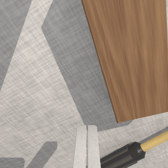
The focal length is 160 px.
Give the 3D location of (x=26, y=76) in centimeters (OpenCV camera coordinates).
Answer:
(-3.8, -0.5, 10.4)

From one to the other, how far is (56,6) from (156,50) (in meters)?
0.055

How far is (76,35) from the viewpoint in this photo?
3.54 inches

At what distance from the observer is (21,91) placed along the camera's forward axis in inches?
4.36

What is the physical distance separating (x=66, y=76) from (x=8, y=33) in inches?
1.63

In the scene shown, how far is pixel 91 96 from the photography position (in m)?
0.112

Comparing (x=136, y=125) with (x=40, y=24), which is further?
(x=136, y=125)

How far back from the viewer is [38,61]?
99 millimetres

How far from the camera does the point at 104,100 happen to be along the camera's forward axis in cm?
11.4

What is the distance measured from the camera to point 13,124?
12.8 centimetres

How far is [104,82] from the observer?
10.6 cm

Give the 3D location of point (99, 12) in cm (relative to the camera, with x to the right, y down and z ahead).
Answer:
(0.6, -3.0, 6.6)

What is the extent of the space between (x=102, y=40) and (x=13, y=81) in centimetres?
6.8

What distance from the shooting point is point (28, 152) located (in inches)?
5.77

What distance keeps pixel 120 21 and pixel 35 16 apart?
4.6 centimetres

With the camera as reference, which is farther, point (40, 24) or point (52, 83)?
point (52, 83)

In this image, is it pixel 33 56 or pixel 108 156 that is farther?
pixel 108 156
